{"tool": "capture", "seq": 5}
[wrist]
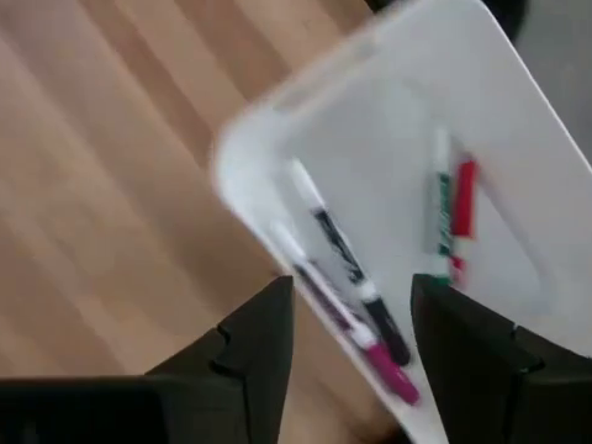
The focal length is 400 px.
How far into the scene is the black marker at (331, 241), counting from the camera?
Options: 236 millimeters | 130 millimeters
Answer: 236 millimeters
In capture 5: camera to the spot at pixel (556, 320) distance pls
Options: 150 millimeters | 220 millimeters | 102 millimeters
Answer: 220 millimeters
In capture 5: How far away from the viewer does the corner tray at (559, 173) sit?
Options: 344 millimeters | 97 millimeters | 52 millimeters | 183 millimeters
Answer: 183 millimeters
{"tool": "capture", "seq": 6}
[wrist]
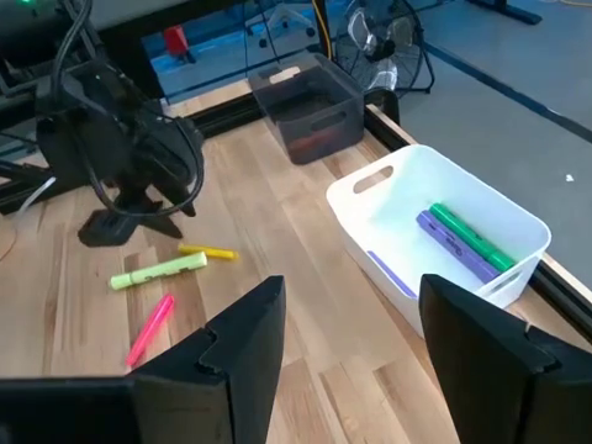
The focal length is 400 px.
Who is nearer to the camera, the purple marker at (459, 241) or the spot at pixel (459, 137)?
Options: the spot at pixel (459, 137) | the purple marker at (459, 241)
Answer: the purple marker at (459, 241)
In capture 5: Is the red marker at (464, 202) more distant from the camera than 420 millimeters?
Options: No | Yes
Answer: No
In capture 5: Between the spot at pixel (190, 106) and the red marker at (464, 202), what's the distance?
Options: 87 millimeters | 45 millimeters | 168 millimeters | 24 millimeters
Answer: 168 millimeters
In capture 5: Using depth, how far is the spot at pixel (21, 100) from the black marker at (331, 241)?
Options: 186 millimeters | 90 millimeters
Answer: 186 millimeters
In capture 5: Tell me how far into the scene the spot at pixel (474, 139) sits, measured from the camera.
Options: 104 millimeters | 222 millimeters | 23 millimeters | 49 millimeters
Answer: 222 millimeters
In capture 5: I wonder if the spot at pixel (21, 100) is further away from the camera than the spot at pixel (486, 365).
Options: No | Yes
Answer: Yes
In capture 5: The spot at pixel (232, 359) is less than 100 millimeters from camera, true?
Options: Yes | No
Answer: Yes
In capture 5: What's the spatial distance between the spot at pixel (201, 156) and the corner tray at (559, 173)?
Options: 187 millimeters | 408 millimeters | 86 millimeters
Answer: 187 millimeters
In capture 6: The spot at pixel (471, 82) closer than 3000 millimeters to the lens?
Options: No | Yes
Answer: Yes
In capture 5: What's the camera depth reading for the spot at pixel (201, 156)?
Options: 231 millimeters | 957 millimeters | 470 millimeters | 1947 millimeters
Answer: 231 millimeters
